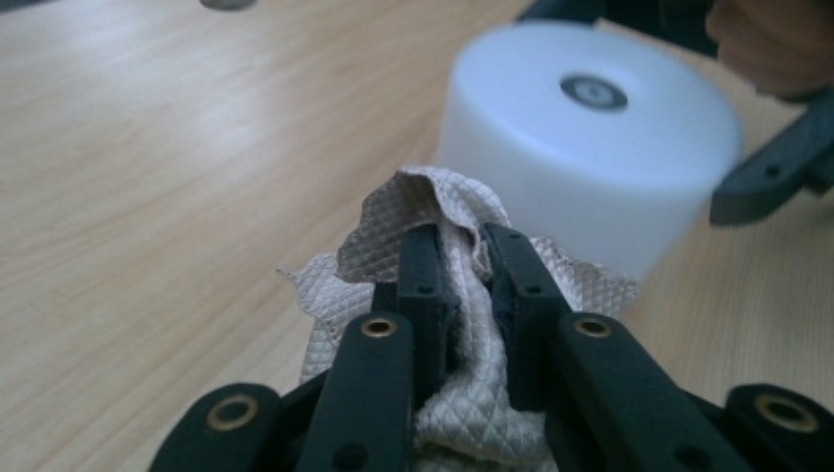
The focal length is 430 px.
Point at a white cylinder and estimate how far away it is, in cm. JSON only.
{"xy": [593, 148], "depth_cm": 10.3}
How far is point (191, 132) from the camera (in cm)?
26.9
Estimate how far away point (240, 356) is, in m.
0.18
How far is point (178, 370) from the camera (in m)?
0.18
